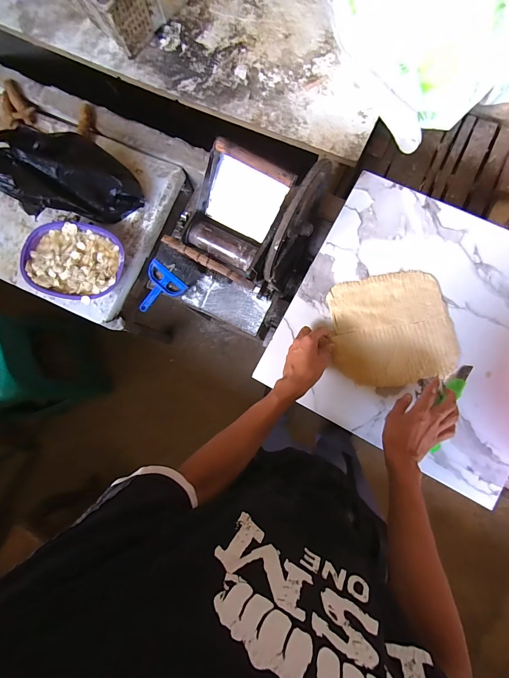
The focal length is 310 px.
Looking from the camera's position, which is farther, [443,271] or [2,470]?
[2,470]

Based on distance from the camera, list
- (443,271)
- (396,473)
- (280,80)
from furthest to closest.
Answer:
(280,80)
(443,271)
(396,473)

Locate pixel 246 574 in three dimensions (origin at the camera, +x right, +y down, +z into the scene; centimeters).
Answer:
(-0.7, 20.9, 27.5)

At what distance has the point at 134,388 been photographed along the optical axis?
1735 millimetres

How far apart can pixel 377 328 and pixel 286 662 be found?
51.4 centimetres

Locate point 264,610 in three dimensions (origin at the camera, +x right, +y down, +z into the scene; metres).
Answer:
(0.008, 0.216, 0.247)

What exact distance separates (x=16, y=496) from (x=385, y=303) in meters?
1.87

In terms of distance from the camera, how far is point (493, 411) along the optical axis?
0.58 metres

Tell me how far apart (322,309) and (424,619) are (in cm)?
47.4

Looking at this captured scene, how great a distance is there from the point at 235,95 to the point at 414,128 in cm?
53.5

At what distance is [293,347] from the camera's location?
22.26 inches

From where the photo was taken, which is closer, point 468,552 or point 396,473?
point 396,473

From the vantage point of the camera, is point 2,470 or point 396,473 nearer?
point 396,473

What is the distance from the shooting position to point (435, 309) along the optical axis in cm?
60.8

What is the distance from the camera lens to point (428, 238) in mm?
631

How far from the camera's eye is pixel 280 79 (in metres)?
0.94

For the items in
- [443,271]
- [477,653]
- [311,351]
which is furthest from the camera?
[477,653]

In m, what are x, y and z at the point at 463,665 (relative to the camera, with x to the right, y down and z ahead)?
(0.212, 0.331, 0.314)

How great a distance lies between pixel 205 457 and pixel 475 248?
0.64 meters

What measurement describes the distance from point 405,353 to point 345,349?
113 millimetres

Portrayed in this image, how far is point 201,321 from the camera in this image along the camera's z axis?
4.983ft

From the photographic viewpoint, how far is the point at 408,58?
79.3 centimetres

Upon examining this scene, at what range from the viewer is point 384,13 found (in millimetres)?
765
